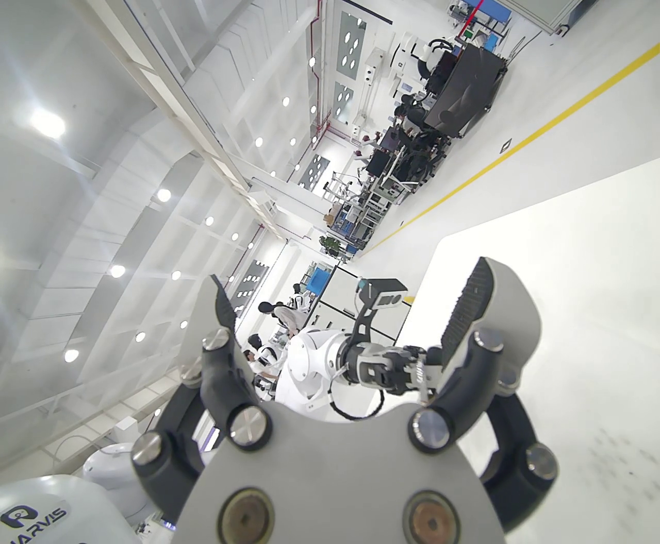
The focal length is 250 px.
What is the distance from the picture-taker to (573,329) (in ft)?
0.88

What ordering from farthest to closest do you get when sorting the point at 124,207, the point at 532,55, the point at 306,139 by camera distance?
1. the point at 306,139
2. the point at 124,207
3. the point at 532,55

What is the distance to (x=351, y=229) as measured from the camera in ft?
18.70

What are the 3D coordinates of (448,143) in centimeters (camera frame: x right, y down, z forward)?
(188.1, -188.9, 407.5)

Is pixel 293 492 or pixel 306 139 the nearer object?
pixel 293 492

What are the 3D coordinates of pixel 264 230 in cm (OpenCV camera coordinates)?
(-185.4, -73.9, 658.5)

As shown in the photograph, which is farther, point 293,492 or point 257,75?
point 257,75

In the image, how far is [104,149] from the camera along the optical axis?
8.662ft

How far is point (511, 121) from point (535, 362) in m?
2.83

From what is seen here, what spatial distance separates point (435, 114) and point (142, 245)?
4.67 meters

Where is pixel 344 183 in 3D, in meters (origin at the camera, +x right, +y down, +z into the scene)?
(0.244, -1.733, 5.746)

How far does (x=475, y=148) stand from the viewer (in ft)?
9.51

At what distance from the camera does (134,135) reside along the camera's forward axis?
2.88m

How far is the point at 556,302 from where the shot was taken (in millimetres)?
306

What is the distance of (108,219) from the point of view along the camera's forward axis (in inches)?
116.41

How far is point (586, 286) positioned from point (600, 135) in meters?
1.55

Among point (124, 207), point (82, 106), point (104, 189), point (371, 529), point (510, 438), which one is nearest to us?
point (371, 529)

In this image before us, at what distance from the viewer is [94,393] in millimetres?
3710

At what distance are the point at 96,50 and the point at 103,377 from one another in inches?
180.60

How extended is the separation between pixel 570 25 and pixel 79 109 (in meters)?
4.65

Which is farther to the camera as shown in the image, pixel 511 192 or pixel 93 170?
pixel 93 170

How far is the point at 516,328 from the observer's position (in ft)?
0.26

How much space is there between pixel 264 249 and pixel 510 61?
5.83 m
